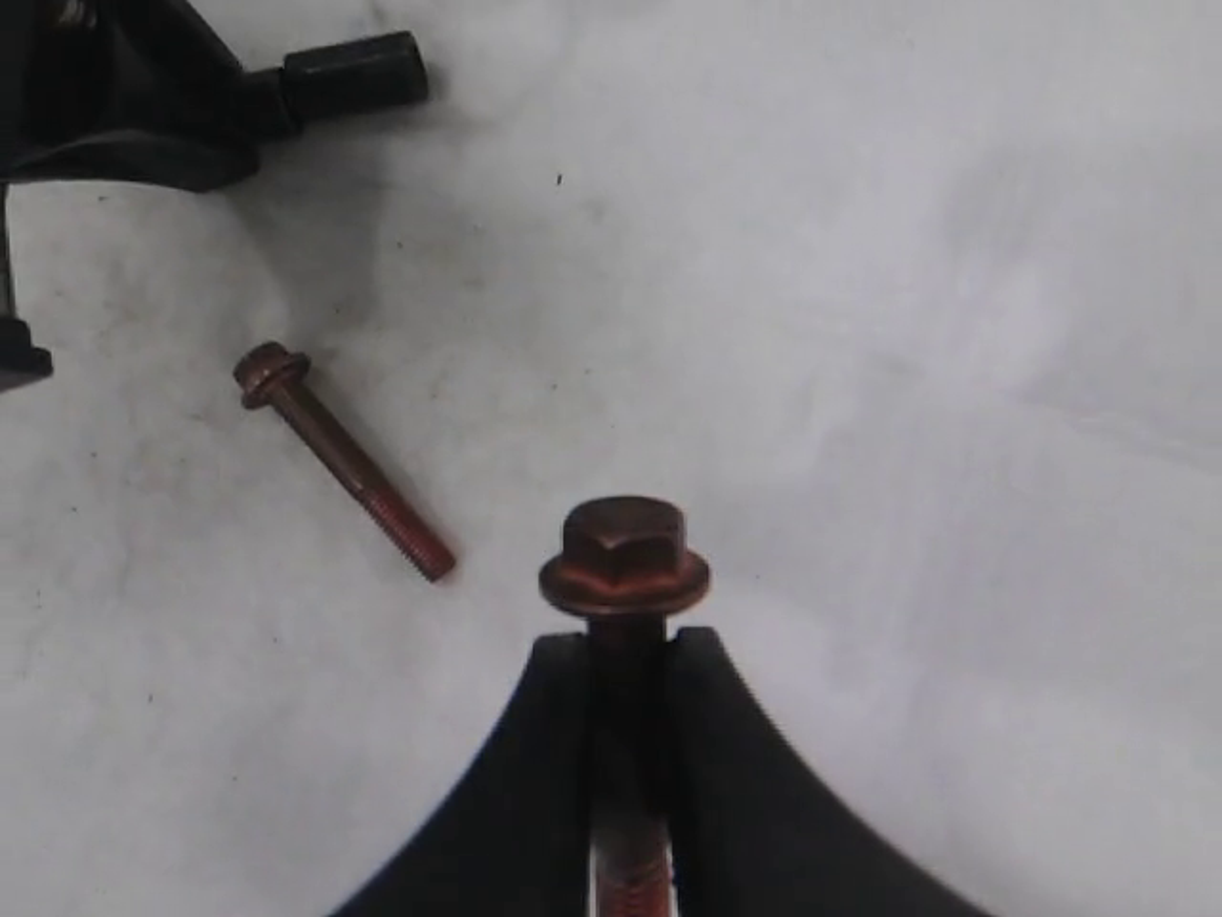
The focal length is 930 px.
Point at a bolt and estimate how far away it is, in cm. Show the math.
Position in the image: (270, 373)
Opposite edges: (248, 355), (427, 524)
Apparent size = sqrt((427 - 248)^2 + (524 - 355)^2) = 246 px
True size ≈ 6.0 cm
Depth = focal length * true size / apparent size = 930 * 6.0 / 246 = 22.7 cm
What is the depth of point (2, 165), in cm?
14.6
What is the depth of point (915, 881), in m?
0.068
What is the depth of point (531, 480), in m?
0.231
